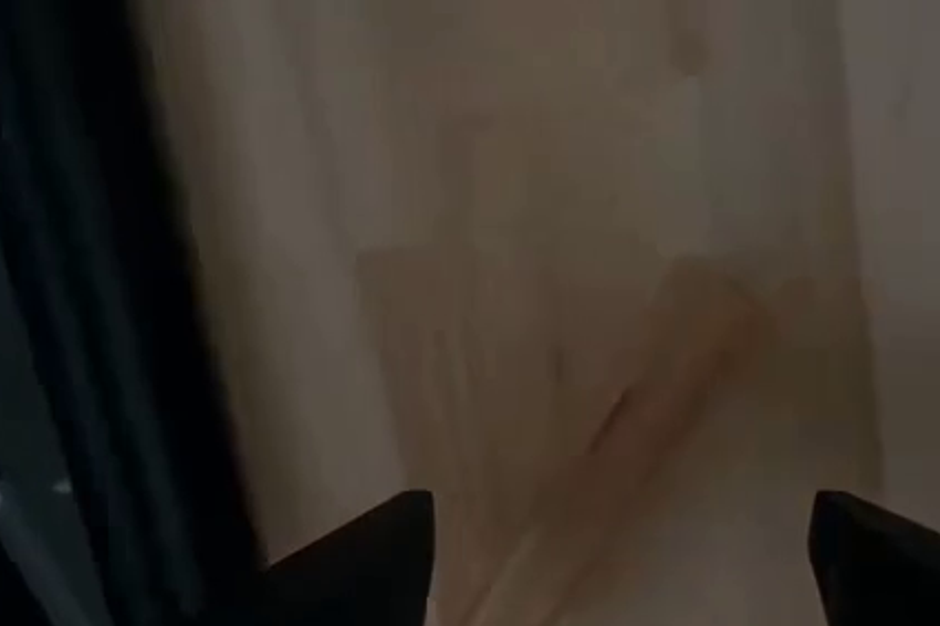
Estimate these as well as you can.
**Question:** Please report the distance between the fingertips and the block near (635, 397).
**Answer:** Looks like 0.034 m.

